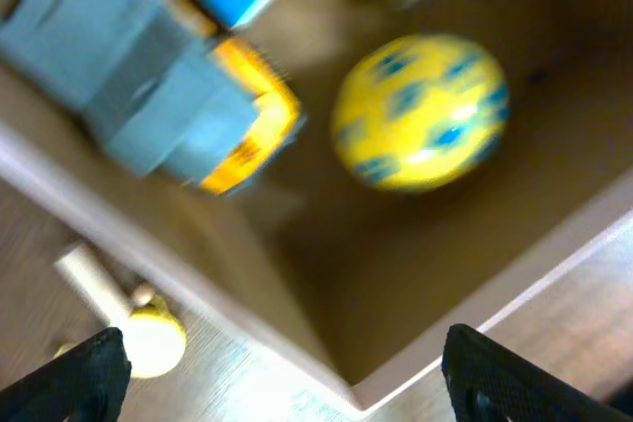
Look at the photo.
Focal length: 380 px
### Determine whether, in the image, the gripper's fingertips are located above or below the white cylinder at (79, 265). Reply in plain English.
In the image, the gripper's fingertips are below the white cylinder at (79, 265).

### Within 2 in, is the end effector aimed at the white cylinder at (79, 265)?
no

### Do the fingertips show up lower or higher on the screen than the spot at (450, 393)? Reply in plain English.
In the frame, the fingertips appear higher than the spot at (450, 393).

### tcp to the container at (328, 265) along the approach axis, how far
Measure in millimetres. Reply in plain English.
Moving straight along its axis, the tool tip reaches the level of the container at (328, 265) after 120 mm.

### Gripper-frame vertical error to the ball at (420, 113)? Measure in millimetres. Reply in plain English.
The TCP, moving up or down in the gripper's own frame to center on the ball at (420, 113), needs to go 43 mm up.

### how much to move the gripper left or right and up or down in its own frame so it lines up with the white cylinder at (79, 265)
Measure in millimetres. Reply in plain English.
The alignment correction needed for the white cylinder at (79, 265) in the gripper's frame is 115 mm to the left and 46 mm down.

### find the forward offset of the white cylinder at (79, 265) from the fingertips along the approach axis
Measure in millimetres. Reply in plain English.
Along where the gripper points, the separation between its tips and the white cylinder at (79, 265) is 102 mm.

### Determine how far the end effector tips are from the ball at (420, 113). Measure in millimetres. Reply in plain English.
Right now, the ball at (420, 113) is 99 mm from the gripper tips.

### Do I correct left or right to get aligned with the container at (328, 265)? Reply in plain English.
The container at (328, 265) is positioned to the gripper's right.

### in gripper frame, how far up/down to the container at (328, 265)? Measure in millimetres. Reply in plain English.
The up/down offset of the container at (328, 265) from the tool axis, in the gripper frame, is 57 mm down.

